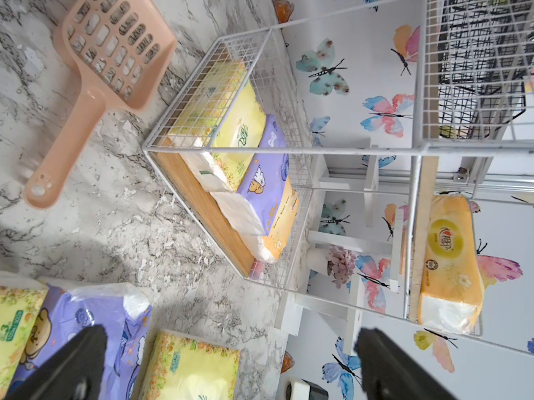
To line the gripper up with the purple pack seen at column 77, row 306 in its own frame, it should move 10.7cm to the left and 7.3cm down.
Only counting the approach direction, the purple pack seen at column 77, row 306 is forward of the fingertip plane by 7.6cm.
